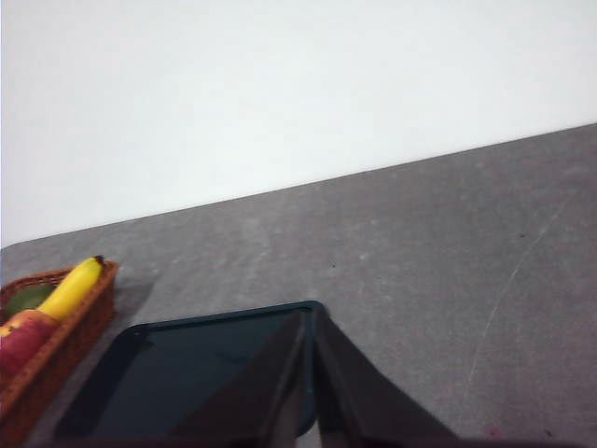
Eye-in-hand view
tool-frame planar fingertip move to the basket at (32, 389) - Left: 278 mm, then down: 240 mm.
fingertip approach distance the basket at (32, 389) - 232 mm.
